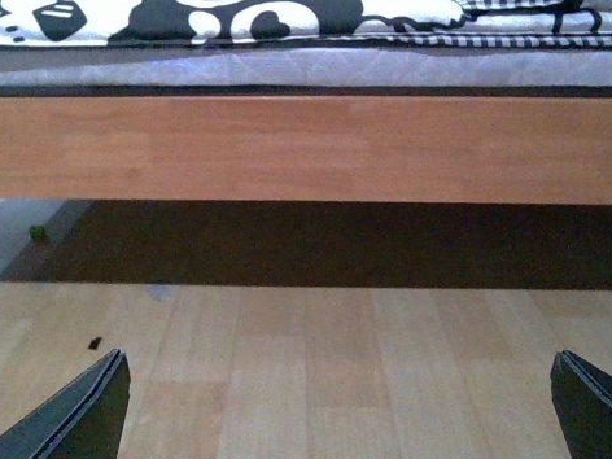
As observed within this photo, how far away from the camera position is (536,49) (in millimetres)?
775

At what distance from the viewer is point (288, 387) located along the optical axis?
0.82m

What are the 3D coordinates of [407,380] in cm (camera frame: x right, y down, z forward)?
(16.6, 24.7, 83.5)

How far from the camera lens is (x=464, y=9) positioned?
773 mm

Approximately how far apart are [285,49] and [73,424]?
74.8 centimetres

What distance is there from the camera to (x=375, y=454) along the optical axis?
2.307 ft

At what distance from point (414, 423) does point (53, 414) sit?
0.75m

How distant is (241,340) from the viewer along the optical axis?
91.2cm

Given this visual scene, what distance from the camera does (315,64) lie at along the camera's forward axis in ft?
2.54

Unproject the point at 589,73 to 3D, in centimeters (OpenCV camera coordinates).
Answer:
(42.1, -23.2, 78.3)

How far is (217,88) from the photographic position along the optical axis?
31.05 inches

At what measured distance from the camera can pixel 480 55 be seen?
2.539ft

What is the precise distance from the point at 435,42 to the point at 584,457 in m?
0.76

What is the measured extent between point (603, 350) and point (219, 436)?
67.6 centimetres

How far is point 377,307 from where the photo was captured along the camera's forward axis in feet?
3.27

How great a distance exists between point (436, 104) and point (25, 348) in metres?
0.80

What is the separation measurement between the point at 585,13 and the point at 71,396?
34.86 inches

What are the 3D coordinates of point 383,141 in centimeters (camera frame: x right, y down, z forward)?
(11.7, -13.3, 79.6)
